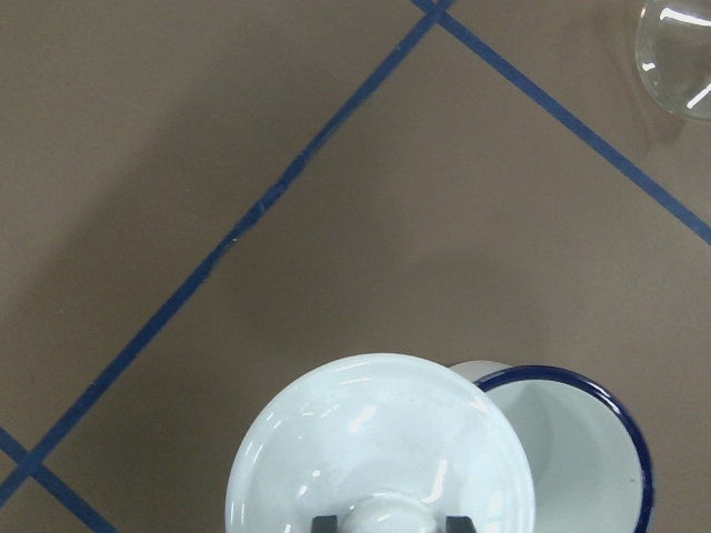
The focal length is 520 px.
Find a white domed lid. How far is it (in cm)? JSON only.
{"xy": [376, 441], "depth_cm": 17.5}
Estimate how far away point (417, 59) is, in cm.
34.5
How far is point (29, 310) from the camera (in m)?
0.322
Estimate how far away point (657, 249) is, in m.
0.339
